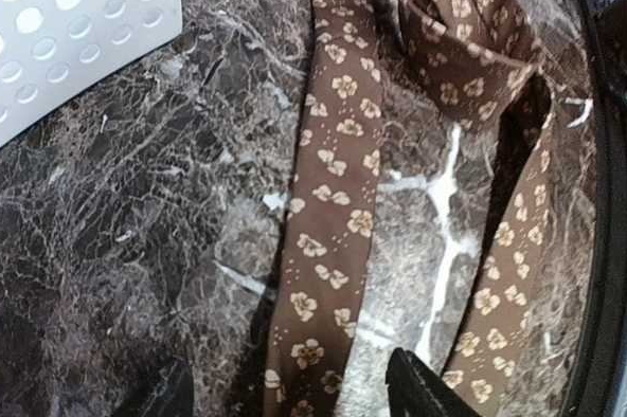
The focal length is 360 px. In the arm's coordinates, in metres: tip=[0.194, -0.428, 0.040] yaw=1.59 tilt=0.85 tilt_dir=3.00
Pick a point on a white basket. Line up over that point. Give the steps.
White basket: pixel (59, 5)
Going straight down, the gripper lands at: (279, 367)
Error right in the image ≈ -0.079 m
Error up in the image ≈ 0.102 m
Image right, in the arm's axes = (cos(yaw), sin(yaw)) = (cos(1.59), sin(1.59)) = (-0.019, 1.000)
Image up, in the arm's axes = (-sin(yaw), cos(yaw)) = (-1.000, -0.019)
Move = error right · image right + error up · image up = -0.079 · (-0.019, 1.000) + 0.102 · (-1.000, -0.019) = (-0.100, -0.081) m
New position = tip + move = (0.194, -0.428) + (-0.100, -0.081) = (0.094, -0.509) m
Length of the move = √((-0.100)² + (-0.081)²) = 0.129 m
Lined up already (within 0.02 m)? 0.129 ≥ 0.02, so no
